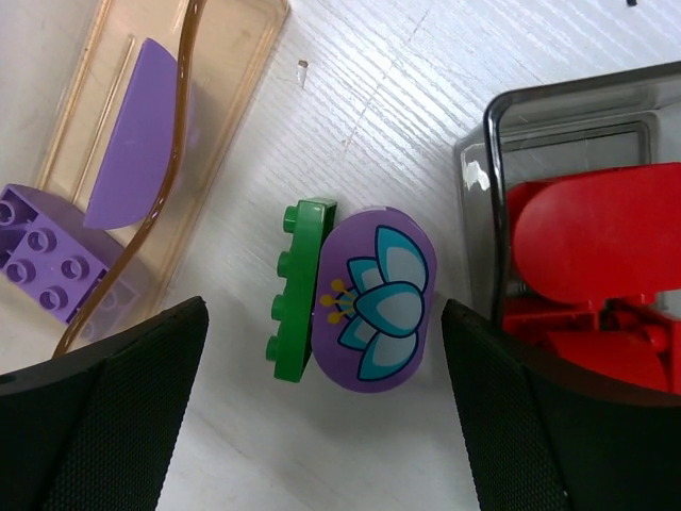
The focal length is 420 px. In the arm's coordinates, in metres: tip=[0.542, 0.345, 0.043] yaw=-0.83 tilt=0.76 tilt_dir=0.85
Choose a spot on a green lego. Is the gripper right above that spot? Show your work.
Green lego: at (309, 220)
Where the gripper would land: (323, 308)
Offset right in the picture ≈ -0.003 m
Offset up in the picture ≈ 0.031 m
Picture right, in the arm's axes = (cos(yaw), sin(yaw)) = (cos(-0.83), sin(-0.83)) = (0.675, -0.738)
Picture up, in the arm's axes = (-sin(yaw), cos(yaw)) = (0.738, 0.675)
Move = offset right · picture right + offset up · picture up = -0.003 · (0.675, -0.738) + 0.031 · (0.738, 0.675) = (0.021, 0.023) m
Goal = tip + move = (0.542, 0.345) + (0.021, 0.023) = (0.563, 0.368) m
Distance to move = √(0.021² + 0.023²) = 0.031 m
Lined up (within 0.02 m)? 0.031 ≥ 0.02, so no
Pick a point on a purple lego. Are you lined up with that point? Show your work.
Purple lego: at (55, 258)
Where the gripper would land: (323, 308)
Offset right in the picture ≈ -0.103 m
Offset up in the picture ≈ 0.016 m
Picture right, in the arm's axes = (cos(yaw), sin(yaw)) = (cos(-0.83), sin(-0.83)) = (0.675, -0.738)
Picture up, in the arm's axes = (-sin(yaw), cos(yaw)) = (0.738, 0.675)
Move = offset right · picture right + offset up · picture up = -0.103 · (0.675, -0.738) + 0.016 · (0.738, 0.675) = (-0.058, 0.087) m
Goal = tip + move = (0.542, 0.345) + (-0.058, 0.087) = (0.484, 0.432) m
Distance to move = √((-0.058)² + 0.087²) = 0.105 m
Lined up (within 0.02 m)? 0.105 ≥ 0.02, so no
